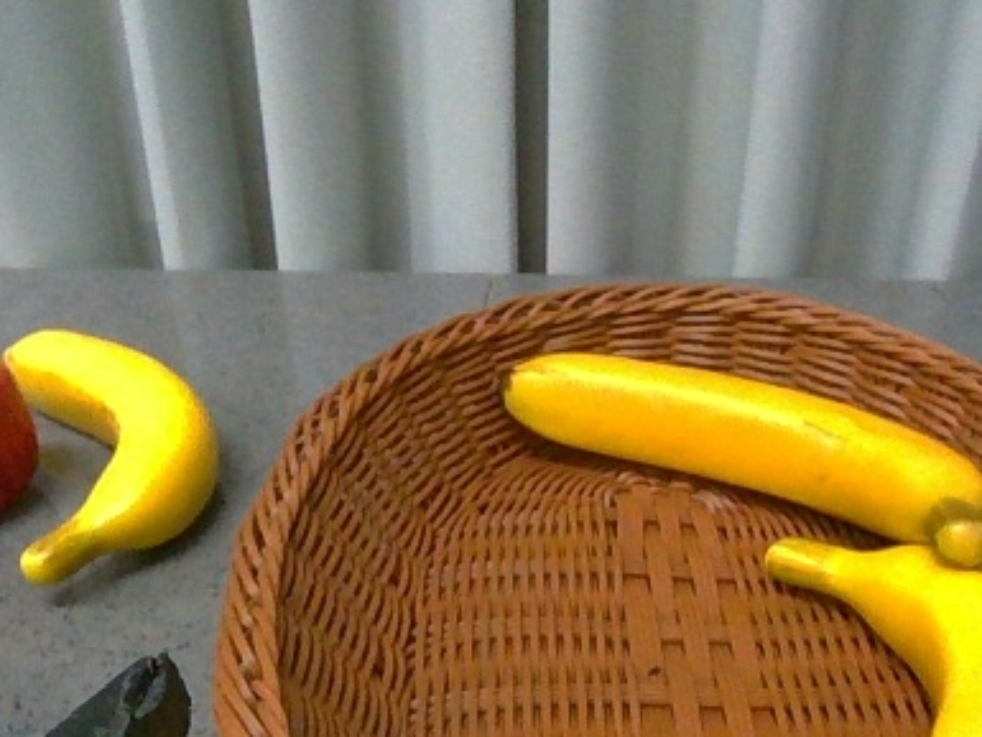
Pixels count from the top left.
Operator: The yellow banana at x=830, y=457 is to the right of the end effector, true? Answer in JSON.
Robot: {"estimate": true}
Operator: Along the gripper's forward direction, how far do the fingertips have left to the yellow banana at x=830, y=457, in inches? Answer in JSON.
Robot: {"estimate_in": 8.7}
